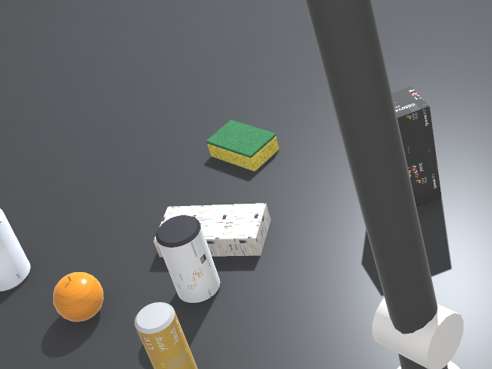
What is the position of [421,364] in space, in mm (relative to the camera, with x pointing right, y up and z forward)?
(195, -200, 1016)

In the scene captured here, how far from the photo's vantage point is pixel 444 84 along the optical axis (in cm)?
164.0

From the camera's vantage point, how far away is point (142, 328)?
1.14 metres

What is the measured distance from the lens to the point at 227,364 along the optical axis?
124.2cm

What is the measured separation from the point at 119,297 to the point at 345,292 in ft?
1.15

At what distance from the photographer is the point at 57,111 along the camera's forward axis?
188.5 cm

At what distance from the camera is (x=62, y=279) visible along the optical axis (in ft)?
4.46

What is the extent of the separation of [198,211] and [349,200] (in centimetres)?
24.0

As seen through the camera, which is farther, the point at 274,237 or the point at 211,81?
the point at 211,81

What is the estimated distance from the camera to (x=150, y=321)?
3.765 feet

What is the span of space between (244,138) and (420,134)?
0.37m

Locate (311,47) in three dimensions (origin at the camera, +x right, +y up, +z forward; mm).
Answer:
(133, 277, 1850)

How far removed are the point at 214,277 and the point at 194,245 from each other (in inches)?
3.05

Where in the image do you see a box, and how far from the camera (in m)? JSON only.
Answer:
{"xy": [227, 227], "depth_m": 1.411}

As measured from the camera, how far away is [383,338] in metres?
1.04

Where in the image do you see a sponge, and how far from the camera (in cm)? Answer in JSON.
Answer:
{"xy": [243, 144], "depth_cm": 157.5}

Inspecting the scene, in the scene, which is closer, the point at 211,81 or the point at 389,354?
the point at 389,354

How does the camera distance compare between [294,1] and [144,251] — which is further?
[294,1]

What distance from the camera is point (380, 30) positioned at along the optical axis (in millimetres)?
1839
